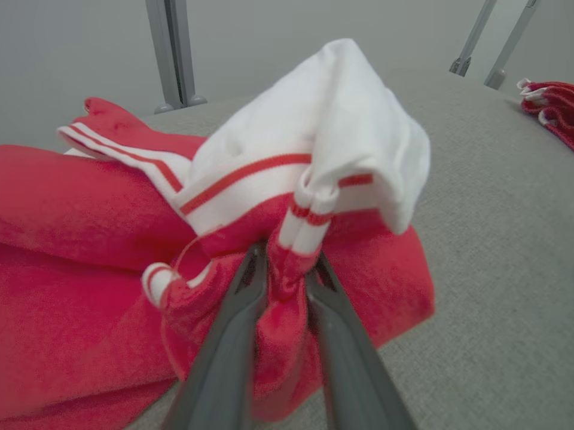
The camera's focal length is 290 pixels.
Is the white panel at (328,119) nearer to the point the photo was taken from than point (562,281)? Yes
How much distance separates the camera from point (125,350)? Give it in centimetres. 13
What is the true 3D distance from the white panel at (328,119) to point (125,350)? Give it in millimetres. 128
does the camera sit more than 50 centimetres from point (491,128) No
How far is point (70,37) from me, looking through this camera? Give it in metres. 0.40
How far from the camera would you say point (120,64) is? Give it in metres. 0.46
